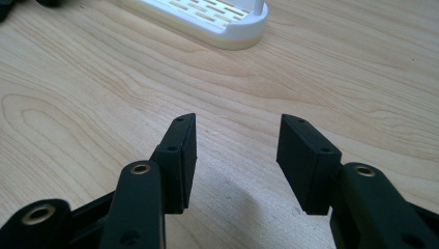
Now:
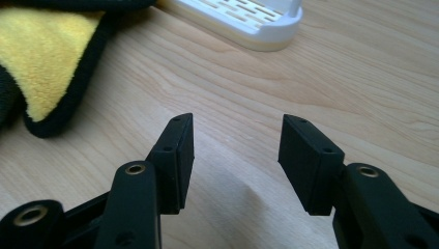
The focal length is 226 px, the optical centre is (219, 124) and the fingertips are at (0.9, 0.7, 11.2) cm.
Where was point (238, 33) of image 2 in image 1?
[207, 33]
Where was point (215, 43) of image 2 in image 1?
[185, 43]
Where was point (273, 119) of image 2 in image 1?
[239, 114]
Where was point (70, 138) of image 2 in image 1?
[36, 140]
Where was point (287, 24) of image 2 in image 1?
[252, 22]
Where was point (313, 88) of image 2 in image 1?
[279, 83]
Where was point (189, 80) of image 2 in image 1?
[158, 80]
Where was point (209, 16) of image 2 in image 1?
[178, 17]
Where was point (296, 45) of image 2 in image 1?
[265, 42]
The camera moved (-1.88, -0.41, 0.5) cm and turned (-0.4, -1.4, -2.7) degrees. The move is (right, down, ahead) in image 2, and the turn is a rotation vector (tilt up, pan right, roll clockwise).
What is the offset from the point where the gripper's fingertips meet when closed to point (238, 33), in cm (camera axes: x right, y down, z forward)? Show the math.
Match in image 1: (207, 33)
Lens distortion: small
Corrected for the turn = (207, 33) rotated by (0.4, 1.4, 2.7) degrees = (217, 31)
Shift in x = 217 - 238 = -21 px
Pixels from centre = 217 - 219 = -2 px
Depth = (focal length · move right - pixels from centre · move ahead) / shift = (226 · (-1.88) - (-2) · 0.5) / (-21) = (-424.88 - (-1)) / (-21) = -423.88 / (-21) = 20.2 cm
Right of the camera = (x - centre x) · depth / focal length = (238 - 219) · 20.2 / 226 = 1.7 cm
Down from the camera = (y - centre y) · depth / focal length = (33 - 124) · 20.2 / 226 = -8.1 cm
Offset = (right, down, depth) - fingertips = (1.7, -8.1, 20.2) - (0.9, 0.7, 11.2) = (0.8, -8.8, 9.0) cm
Would closing now pinch that exact spot? no
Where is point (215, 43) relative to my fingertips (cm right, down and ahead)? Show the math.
Match in image 1: (185, 43)
Lens distortion: small
Corrected for the turn = (185, 43) rotated by (0.4, 1.4, 2.7) degrees = (194, 40)
Shift in x = 194 - 215 = -21 px
Pixels from centre = 194 - 219 = -25 px
Depth = (focal length · move right - pixels from centre · move ahead) / shift = (226 · (-1.88) - (-25) · 0.5) / (-21) = (-424.88 - (-12.5)) / (-21) = -412.38 / (-21) = 19.6 cm
Right of the camera = (x - centre x) · depth / focal length = (215 - 219) · 19.6 / 226 = -0.3 cm
Down from the camera = (y - centre y) · depth / focal length = (43 - 124) · 19.6 / 226 = -7.0 cm
Offset = (right, down, depth) - fingertips = (-0.3, -7.0, 19.6) - (0.9, 0.7, 11.2) = (-1.2, -7.7, 8.4) cm
Would closing now pinch that exact spot? no
